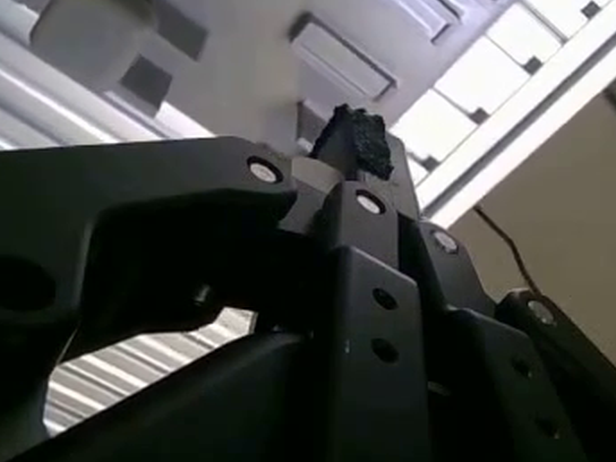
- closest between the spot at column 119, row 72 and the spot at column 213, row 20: The spot at column 119, row 72.
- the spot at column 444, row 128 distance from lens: 38.9 centimetres.
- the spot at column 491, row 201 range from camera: 137.1 centimetres.
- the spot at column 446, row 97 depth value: 38.0 centimetres.
